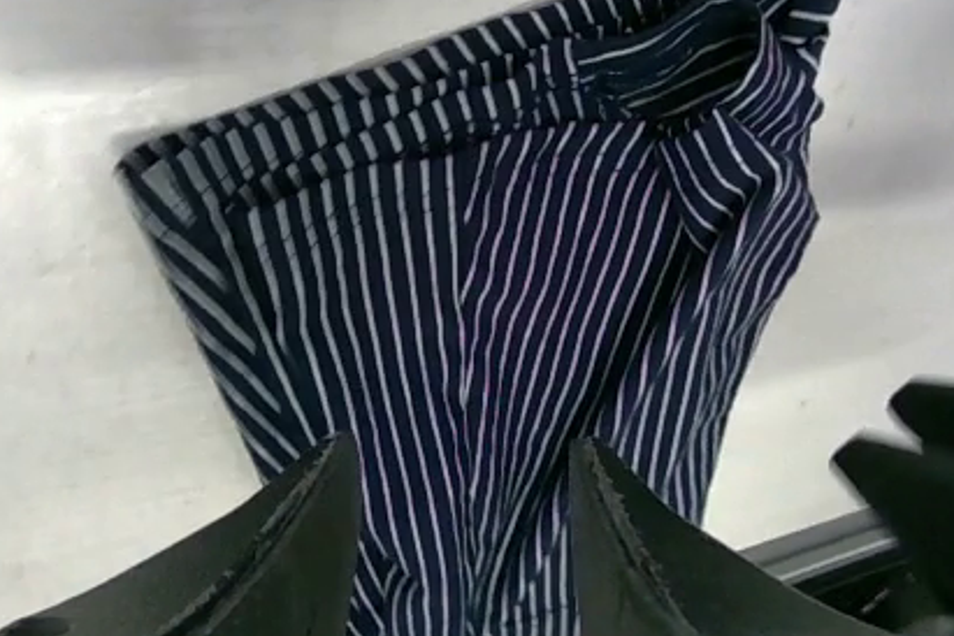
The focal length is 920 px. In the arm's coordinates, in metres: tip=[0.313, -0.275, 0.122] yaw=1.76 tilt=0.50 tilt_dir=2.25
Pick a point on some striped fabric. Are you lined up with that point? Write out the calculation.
Striped fabric: at (507, 242)
Going straight down, the gripper lands at: (305, 190)
Error right in the image ~ 0.054 m
Error up in the image ~ -0.028 m
Image right, in the arm's axes = (cos(yaw), sin(yaw)) = (cos(1.76), sin(1.76)) = (-0.188, 0.982)
Image up, in the arm's axes = (-sin(yaw), cos(yaw)) = (-0.982, -0.188)
Move = error right * image right + error up * image up = 0.054 * (-0.188, 0.982) + (-0.028) * (-0.982, -0.188) = (0.017, 0.058) m
New position = tip + move = (0.313, -0.275) + (0.017, 0.058) = (0.330, -0.217) m
Length of the move = sqrt(0.017**2 + 0.058**2) = 0.060 m
Lined up (within 0.02 m)? 0.060 >= 0.02, so no
